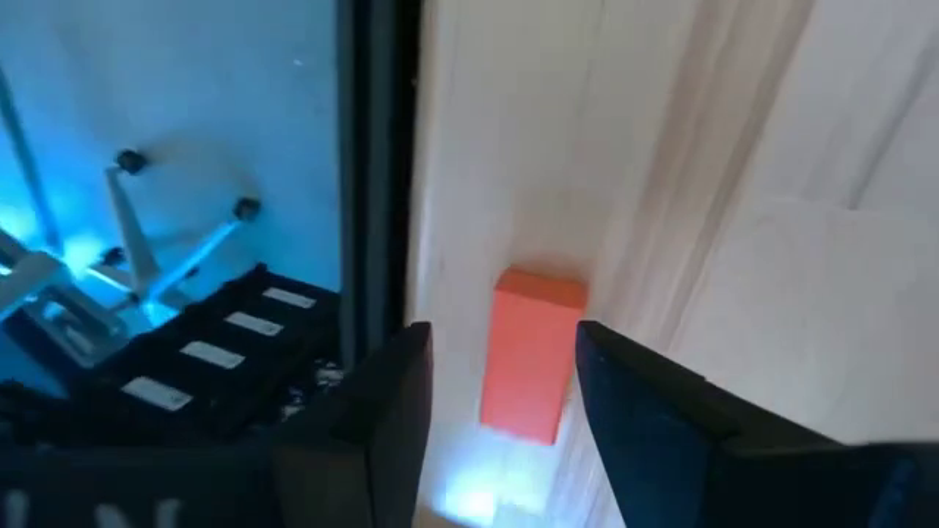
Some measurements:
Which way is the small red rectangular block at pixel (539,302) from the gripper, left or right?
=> right
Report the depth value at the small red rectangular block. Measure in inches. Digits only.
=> 6
